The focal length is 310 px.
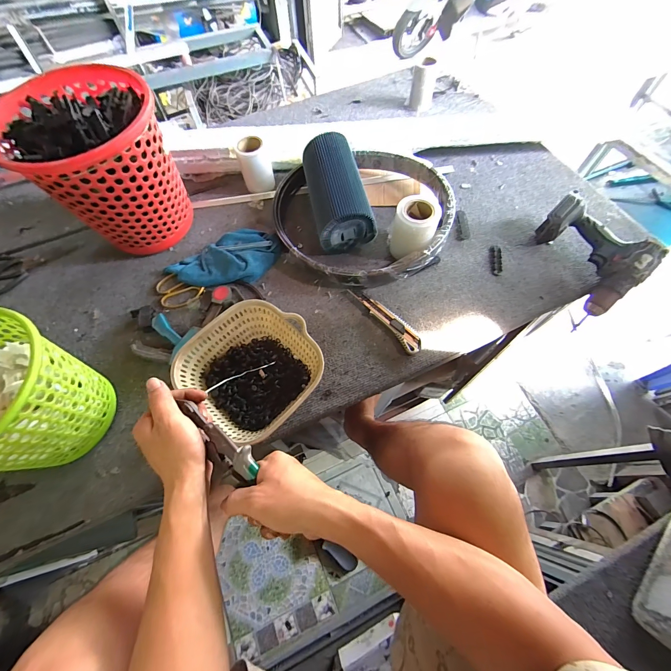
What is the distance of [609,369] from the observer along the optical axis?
1.849 metres

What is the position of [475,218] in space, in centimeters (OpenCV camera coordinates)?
(32.0, -26.7, 70.1)

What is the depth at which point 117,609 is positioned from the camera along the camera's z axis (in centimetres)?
32.2

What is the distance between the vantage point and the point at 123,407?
0.525 metres

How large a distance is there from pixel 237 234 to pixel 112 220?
0.713 feet

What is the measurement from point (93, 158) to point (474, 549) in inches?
27.39

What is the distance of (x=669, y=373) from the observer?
172.9 centimetres

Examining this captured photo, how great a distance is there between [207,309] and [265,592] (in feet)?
4.506

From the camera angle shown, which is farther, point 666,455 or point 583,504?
point 583,504

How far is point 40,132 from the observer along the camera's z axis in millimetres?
466

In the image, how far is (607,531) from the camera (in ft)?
3.991

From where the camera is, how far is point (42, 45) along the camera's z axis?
152.2cm

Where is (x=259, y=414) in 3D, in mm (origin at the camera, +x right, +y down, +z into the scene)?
(-123, 126, 492)

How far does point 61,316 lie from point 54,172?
0.950 ft

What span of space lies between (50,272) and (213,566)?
71.7cm

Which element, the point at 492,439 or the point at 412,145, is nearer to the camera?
the point at 412,145

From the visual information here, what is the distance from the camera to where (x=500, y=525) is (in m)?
0.316

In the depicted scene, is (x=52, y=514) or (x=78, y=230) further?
(x=78, y=230)

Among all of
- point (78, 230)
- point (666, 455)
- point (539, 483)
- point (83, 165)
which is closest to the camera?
point (83, 165)

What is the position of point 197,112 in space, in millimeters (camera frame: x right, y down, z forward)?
(-751, -1212, 1652)

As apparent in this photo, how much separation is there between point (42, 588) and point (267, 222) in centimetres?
158.3

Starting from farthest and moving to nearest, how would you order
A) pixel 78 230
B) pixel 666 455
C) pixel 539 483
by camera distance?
1. pixel 539 483
2. pixel 666 455
3. pixel 78 230

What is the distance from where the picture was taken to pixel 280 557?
1377mm
